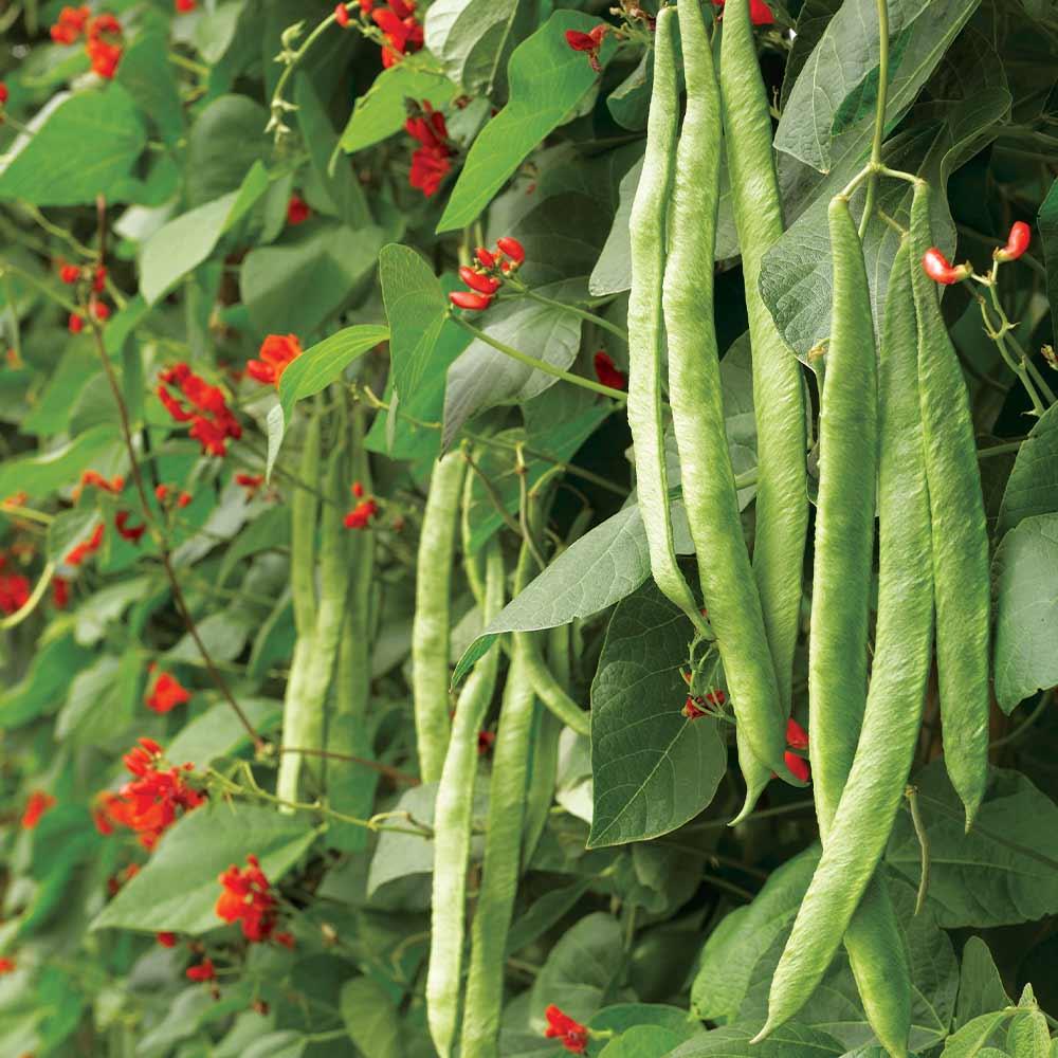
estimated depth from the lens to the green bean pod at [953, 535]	611 mm
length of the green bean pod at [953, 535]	205 mm
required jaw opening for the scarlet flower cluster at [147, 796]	49 mm
